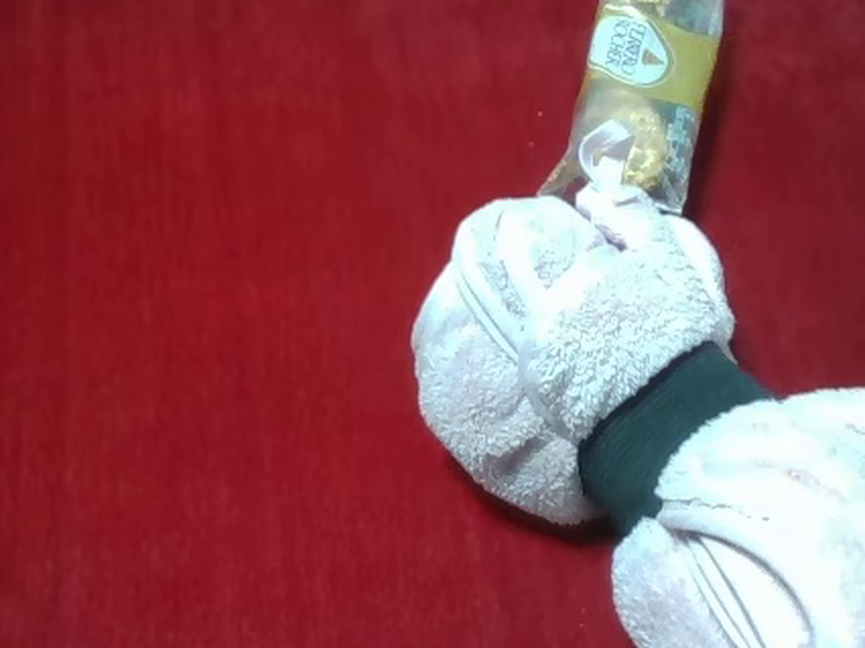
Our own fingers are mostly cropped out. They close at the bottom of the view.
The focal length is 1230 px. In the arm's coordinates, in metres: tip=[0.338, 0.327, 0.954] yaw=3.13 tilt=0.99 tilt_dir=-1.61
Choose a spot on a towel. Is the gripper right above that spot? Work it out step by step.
Towel: pixel (559, 307)
Spot straight below the gripper: below the picture
Offset right in the picture ~ 0.059 m
Offset up in the picture ~ 0.152 m
Picture right, in the arm's axes = (cos(yaw), sin(yaw)) = (cos(3.13), sin(3.13)) = (-1.000, 0.012)
Picture up, in the arm's axes = (-sin(yaw), cos(yaw)) = (-0.012, -1.000)
Move = offset right * picture right + offset up * picture up = 0.059 * (-1.000, 0.012) + 0.152 * (-0.012, -1.000) = (-0.061, -0.151) m
Goal = tip + move = (0.338, 0.327) + (-0.061, -0.151) = (0.277, 0.176) m
Distance to move = sqrt((-0.061)**2 + (-0.151)**2) = 0.163 m
Lined up (within 0.02 m)? 0.163 >= 0.02, so no
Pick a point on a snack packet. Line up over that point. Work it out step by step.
Snack packet: pixel (654, 49)
Spot straight below the gripper: below the picture
Offset right in the picture ~ 0.117 m
Offset up in the picture ~ 0.303 m
Picture right, in the arm's axes = (cos(yaw), sin(yaw)) = (cos(3.13), sin(3.13)) = (-1.000, 0.012)
Picture up, in the arm's axes = (-sin(yaw), cos(yaw)) = (-0.012, -1.000)
Move = offset right * picture right + offset up * picture up = 0.117 * (-1.000, 0.012) + 0.303 * (-0.012, -1.000) = (-0.121, -0.302) m
Goal = tip + move = (0.338, 0.327) + (-0.121, -0.302) = (0.217, 0.025) m
Distance to move = sqrt((-0.121)**2 + (-0.302)**2) = 0.325 m
Lined up before the move (within 0.02 m)? 0.325 >= 0.02, so no
